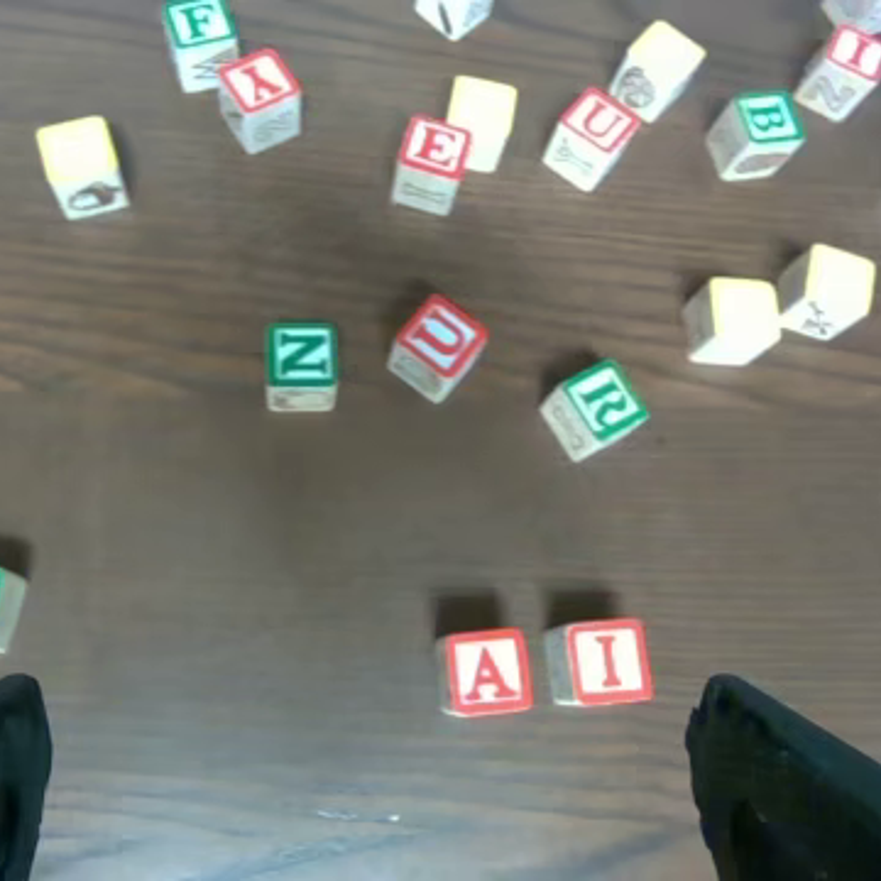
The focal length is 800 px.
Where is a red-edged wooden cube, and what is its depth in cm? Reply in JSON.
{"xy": [485, 661], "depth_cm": 30.3}
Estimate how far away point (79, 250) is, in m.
0.372
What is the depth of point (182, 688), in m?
0.319
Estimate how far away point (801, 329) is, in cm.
38.8
